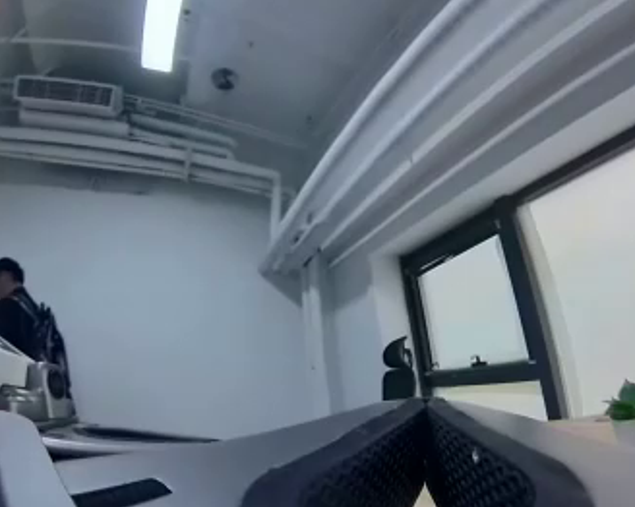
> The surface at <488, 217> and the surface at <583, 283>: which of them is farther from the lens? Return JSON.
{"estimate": "surface at <488, 217>"}
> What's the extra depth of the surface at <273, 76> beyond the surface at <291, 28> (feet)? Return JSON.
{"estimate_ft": 1.3}
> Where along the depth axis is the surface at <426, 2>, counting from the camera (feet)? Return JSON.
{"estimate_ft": 4.9}
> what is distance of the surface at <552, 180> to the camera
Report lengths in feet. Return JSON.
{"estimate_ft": 3.4}
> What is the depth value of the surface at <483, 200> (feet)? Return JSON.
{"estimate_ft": 4.3}
